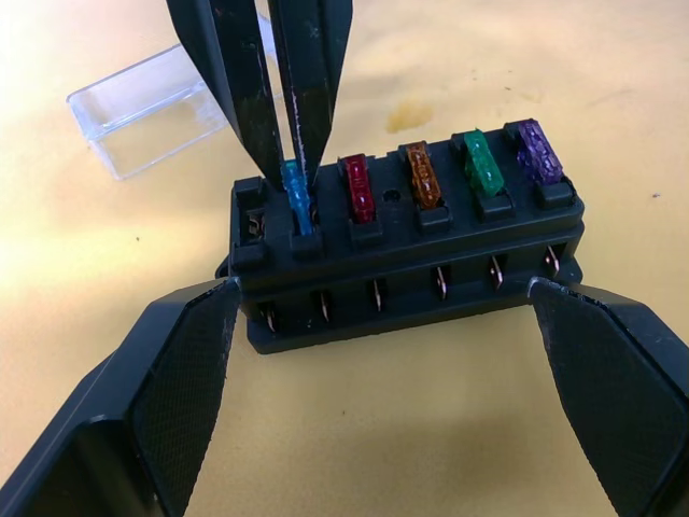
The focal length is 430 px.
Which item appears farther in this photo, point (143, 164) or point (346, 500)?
point (143, 164)

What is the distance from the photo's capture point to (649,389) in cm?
6.3

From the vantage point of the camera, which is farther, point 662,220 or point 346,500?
point 662,220

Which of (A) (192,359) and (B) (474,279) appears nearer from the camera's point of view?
(A) (192,359)

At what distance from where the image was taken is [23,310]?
146 millimetres

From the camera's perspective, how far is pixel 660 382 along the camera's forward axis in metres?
0.06

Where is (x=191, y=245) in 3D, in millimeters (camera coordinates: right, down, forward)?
(-56, -4, 153)

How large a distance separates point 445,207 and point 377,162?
28 millimetres

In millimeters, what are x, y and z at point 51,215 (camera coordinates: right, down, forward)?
(-121, -17, 172)

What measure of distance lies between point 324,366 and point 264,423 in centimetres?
2.3

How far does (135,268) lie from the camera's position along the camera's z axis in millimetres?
151

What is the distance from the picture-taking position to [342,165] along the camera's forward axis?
12.7cm

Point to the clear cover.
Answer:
[151,107]

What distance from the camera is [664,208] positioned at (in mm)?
140

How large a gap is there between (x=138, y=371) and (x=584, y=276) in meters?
0.13

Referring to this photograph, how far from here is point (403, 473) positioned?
0.10m

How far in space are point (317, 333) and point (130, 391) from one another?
0.231 feet

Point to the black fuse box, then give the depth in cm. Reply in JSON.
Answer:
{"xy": [409, 252], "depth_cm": 11.5}

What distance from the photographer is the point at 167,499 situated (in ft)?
0.21
